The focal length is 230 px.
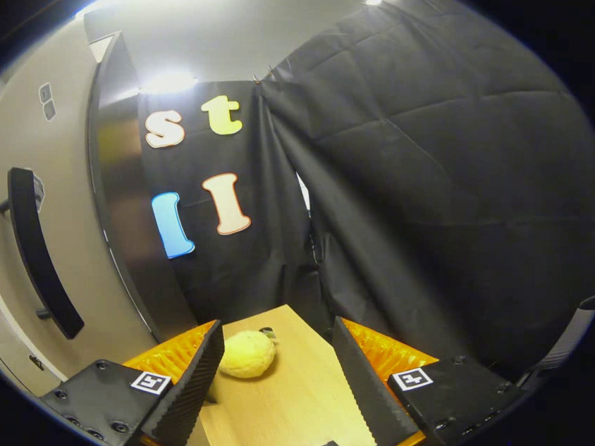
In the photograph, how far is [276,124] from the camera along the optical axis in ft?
3.627

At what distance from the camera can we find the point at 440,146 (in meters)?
0.478

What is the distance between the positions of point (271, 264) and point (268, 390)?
744 mm

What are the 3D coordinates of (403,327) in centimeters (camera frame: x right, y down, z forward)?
(37.4, 40.0, 63.3)

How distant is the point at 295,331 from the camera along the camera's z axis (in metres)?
0.677

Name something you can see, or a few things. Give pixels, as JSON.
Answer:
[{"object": "bench", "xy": [282, 401]}, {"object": "door", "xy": [8, 254]}]

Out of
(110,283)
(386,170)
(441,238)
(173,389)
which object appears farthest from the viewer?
(386,170)

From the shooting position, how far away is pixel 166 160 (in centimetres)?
85.9

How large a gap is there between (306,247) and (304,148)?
525 millimetres

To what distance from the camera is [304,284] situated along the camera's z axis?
105.1cm

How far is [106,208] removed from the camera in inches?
9.51

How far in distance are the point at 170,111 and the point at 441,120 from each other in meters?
1.147

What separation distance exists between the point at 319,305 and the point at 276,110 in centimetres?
115.6

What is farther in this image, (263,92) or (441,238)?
(263,92)

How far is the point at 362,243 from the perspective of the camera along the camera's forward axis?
77.8 cm

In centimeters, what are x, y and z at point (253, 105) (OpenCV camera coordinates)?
(-24.7, -81.0, 116.9)

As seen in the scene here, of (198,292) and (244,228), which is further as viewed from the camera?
(244,228)

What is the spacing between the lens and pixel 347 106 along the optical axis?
0.703 m
